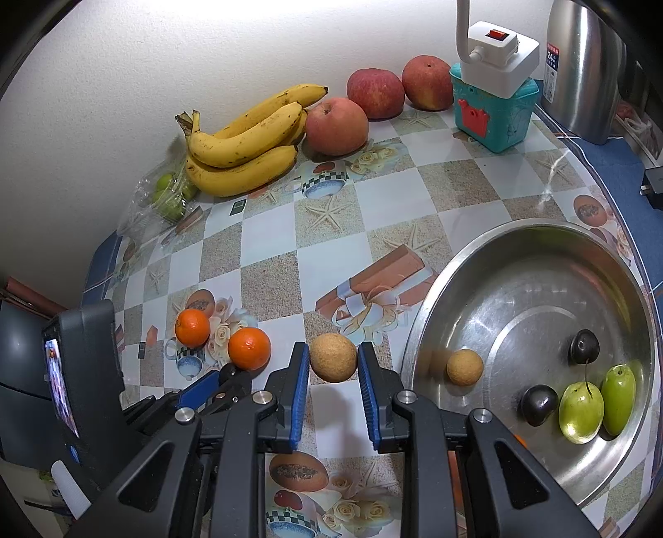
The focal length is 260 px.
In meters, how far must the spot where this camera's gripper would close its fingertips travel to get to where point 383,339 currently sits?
0.068

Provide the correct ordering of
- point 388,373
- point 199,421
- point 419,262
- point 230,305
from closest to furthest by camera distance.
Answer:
point 199,421 → point 388,373 → point 419,262 → point 230,305

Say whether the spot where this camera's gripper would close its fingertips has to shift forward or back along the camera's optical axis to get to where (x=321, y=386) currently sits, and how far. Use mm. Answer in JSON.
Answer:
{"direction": "forward", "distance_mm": 59}

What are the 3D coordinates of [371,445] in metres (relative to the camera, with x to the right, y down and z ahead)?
(0.031, 0.118, 0.159)

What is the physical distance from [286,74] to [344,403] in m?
0.412

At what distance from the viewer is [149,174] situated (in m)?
0.377

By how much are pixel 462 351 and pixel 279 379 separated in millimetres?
120

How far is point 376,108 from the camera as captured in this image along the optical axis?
25.2cm

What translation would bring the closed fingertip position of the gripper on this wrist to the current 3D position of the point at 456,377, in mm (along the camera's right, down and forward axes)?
(80, 23, 12)

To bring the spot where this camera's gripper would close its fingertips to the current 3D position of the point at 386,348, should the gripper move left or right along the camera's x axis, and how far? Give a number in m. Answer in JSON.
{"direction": "right", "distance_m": 0.041}

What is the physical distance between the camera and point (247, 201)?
294 mm

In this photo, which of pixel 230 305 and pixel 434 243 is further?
pixel 230 305

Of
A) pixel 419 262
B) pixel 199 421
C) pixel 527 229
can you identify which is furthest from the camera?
pixel 419 262

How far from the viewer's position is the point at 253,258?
0.828ft

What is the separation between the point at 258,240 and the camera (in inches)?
10.15

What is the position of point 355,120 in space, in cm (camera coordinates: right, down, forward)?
(2.7, -17.3, 22.5)

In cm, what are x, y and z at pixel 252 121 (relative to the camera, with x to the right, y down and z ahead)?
(-10.0, -21.0, 26.8)

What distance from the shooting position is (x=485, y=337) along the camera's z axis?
15.8 centimetres

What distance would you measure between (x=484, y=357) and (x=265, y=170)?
0.290 m

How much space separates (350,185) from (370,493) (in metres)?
0.279

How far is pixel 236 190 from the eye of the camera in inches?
11.45

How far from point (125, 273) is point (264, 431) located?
1.549 feet

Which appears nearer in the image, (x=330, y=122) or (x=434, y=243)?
(x=434, y=243)

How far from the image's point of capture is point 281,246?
24.5cm

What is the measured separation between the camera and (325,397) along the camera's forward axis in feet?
0.603

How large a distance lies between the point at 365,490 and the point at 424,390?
0.094 m

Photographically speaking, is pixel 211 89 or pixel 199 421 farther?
pixel 211 89
